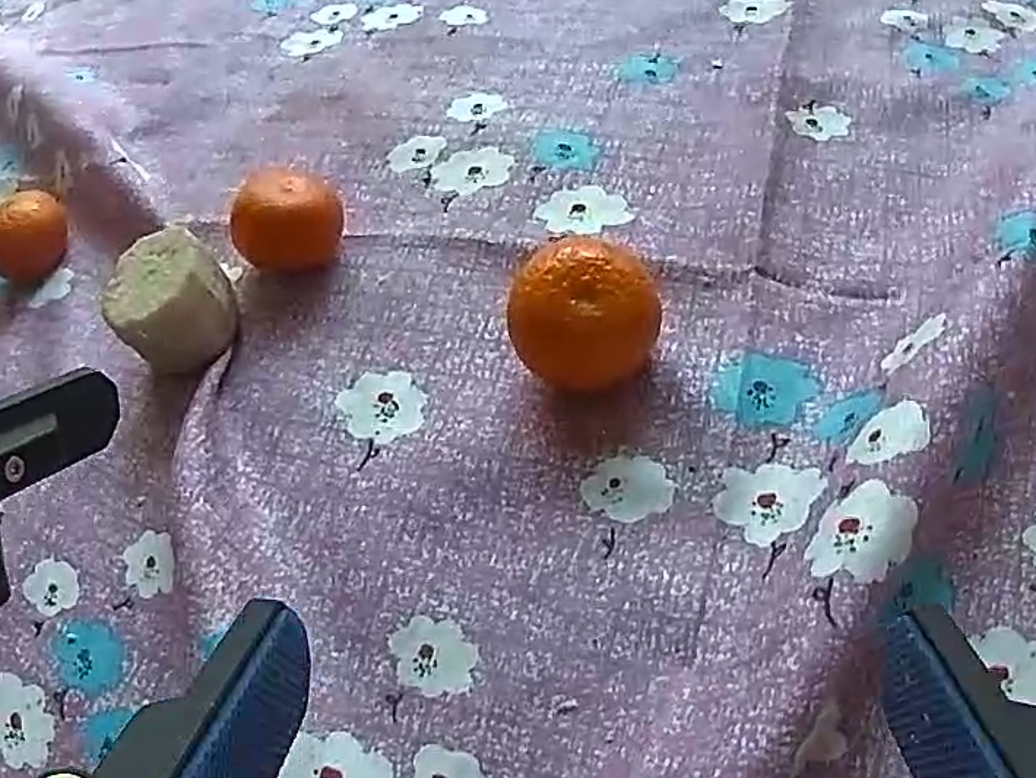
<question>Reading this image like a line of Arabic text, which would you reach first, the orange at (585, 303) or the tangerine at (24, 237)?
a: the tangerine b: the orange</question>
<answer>b</answer>
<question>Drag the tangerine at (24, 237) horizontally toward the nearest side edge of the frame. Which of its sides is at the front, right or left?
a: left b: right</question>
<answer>a</answer>
